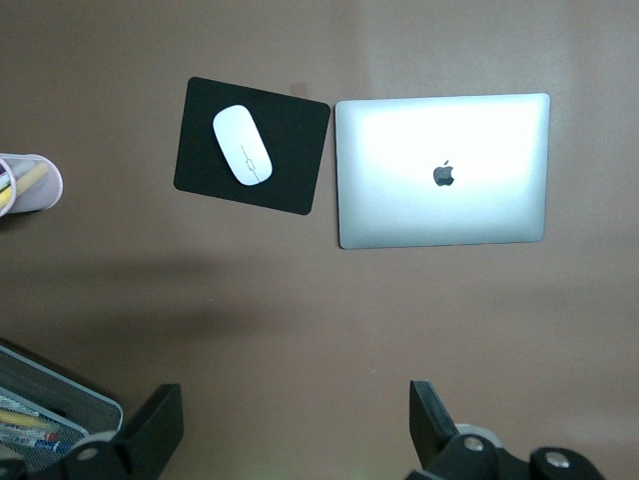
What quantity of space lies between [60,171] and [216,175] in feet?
0.761

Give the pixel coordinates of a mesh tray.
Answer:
(50, 390)

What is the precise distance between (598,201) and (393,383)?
41.2 cm

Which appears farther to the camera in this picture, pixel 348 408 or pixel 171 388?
pixel 348 408

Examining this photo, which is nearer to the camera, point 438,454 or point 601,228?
point 438,454

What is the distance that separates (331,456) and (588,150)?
61.5 cm

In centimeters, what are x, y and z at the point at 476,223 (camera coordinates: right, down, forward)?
(22.7, -3.0, 56.9)

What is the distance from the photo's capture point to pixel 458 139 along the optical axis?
54.9cm

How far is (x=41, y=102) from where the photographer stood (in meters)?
0.551

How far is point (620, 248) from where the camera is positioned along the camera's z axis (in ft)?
1.891

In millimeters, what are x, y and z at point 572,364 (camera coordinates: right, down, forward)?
(395, 190, 606)

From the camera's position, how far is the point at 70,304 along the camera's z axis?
59.9 centimetres

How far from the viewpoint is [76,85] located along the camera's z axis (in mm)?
547

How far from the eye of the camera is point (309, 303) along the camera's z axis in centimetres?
59.5

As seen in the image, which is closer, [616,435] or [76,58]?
[76,58]

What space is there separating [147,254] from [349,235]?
308mm

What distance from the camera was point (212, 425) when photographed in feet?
2.063

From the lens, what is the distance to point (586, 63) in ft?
1.759
